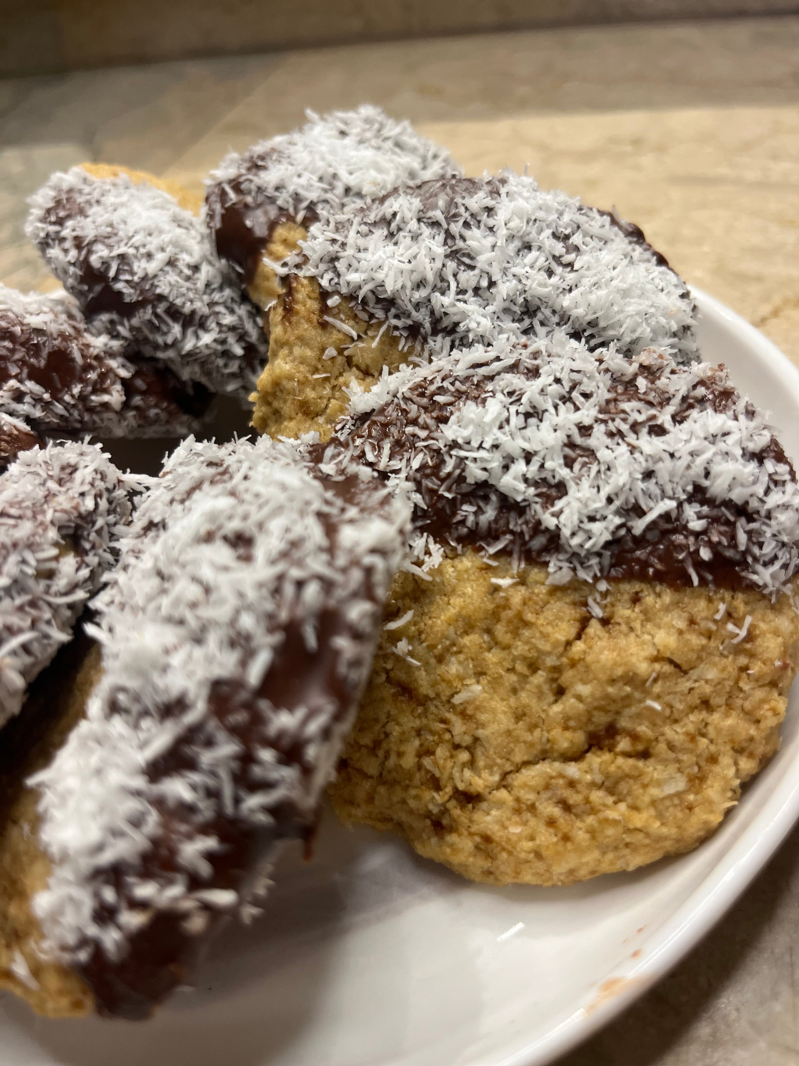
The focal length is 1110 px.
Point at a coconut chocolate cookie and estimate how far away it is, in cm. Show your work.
Location: (458, 288)
Edge pixels: (273, 323), (660, 256)
Size in pixels = √((660 - 273)² + (323 - 256)²) = 393 px
True size ≈ 5.3 cm
Distance from the camera = focal length × true size / size in pixels = 1110 × 5.3 / 393 = 15.0 cm
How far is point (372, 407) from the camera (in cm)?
13.8
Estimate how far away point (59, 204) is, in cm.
17.3
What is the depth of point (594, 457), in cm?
12.5
